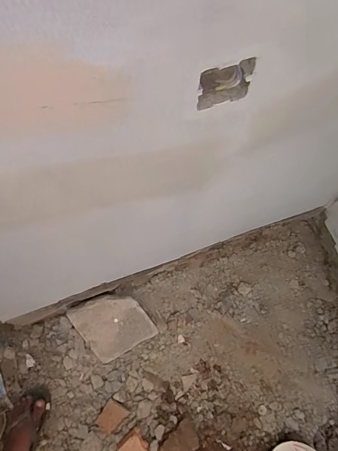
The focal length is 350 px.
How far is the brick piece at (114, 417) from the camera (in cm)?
105.3
